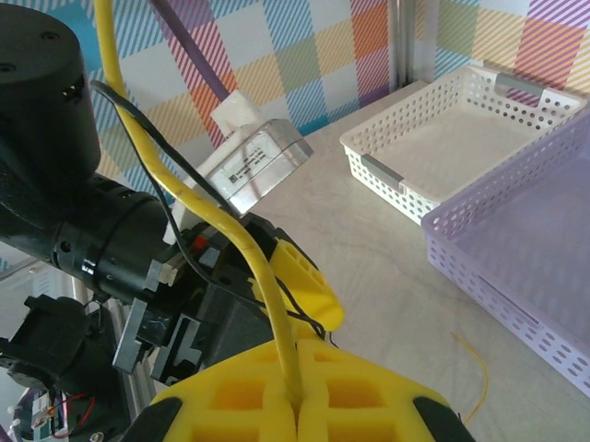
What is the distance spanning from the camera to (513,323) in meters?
0.384

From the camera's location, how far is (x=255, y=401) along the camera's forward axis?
0.236ft

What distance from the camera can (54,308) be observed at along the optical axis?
1.291 ft

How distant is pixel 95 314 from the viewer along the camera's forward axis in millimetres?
538

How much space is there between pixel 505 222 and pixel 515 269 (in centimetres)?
7.8

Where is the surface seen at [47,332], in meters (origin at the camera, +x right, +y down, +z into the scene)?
(-0.259, 0.118, 0.382)

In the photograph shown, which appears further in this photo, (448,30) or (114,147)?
(448,30)

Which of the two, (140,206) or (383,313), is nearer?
(140,206)

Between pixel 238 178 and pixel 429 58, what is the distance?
74.2cm

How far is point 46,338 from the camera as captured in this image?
380 mm

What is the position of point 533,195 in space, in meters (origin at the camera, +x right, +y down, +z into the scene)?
(0.349, -0.038, 0.516)

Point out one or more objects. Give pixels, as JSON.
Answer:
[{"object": "yellow cable", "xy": [244, 244]}]

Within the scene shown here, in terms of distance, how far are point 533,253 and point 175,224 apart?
46.3 cm

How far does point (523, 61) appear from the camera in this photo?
0.580 m

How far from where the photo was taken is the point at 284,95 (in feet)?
2.396

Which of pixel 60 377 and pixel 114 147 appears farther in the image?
pixel 114 147

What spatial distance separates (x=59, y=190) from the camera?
16.4 centimetres

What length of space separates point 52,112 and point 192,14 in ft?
1.700
